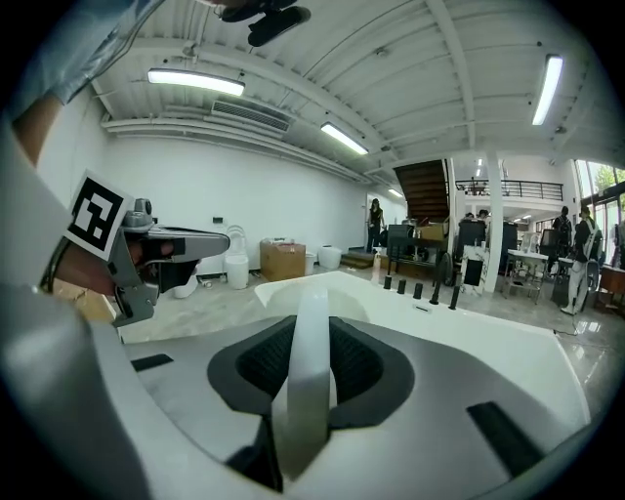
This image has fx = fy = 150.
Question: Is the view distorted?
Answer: Yes, by a fisheye lens.

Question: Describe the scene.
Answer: A gripper is in the foreground of a large white room with a shiny floor, next to a white basin. Another gripper-like device with a black and white square marker is on the left. Further back are a cardboard box, white containers, a staircase, desks and some standing figures.

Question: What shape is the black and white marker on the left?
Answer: It is square.

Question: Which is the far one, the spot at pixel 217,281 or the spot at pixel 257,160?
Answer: the spot at pixel 257,160

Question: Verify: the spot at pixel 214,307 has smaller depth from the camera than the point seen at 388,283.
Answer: no

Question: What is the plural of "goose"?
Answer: Geese.

